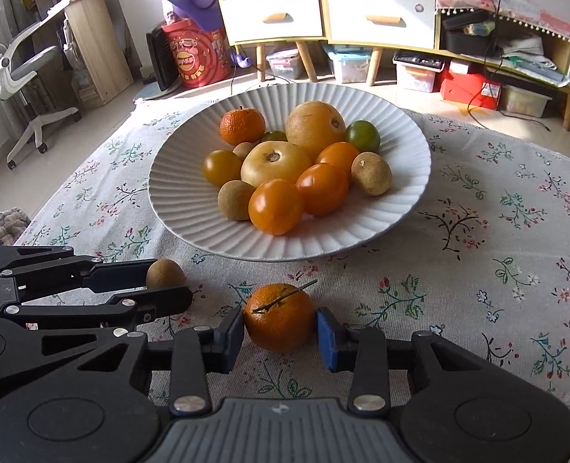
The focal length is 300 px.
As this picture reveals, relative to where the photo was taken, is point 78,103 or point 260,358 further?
point 78,103

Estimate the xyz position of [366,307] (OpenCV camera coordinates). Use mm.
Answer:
(45, 42, 161)

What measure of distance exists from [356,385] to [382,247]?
132 mm

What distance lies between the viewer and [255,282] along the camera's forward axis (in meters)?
0.187

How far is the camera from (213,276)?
0.193 metres

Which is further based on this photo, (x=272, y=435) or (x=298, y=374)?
(x=298, y=374)

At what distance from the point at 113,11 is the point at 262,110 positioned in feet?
5.820

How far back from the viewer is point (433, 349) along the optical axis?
0.256 feet

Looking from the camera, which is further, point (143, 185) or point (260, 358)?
point (143, 185)

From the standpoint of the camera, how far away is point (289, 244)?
0.535 ft

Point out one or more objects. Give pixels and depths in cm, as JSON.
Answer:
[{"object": "tangerine", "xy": [279, 317], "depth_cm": 12.5}]

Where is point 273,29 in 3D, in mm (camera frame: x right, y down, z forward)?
(-36, -729, 923)

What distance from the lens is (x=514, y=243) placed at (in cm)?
17.3

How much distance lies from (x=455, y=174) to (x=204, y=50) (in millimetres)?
1253

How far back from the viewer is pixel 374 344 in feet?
0.272

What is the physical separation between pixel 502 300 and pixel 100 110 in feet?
6.045

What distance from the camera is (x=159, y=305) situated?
0.154m

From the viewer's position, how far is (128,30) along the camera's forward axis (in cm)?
130.2
